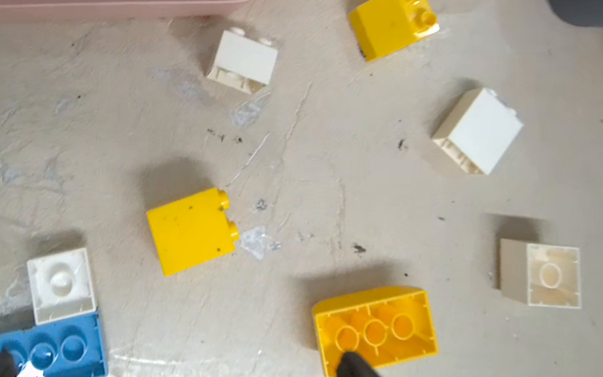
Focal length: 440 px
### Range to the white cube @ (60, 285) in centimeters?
approximately 21.5cm

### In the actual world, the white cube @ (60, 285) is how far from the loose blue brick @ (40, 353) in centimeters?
approximately 3.6cm

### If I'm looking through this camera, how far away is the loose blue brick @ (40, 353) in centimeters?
approximately 21.7cm

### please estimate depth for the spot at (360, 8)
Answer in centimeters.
approximately 27.1cm

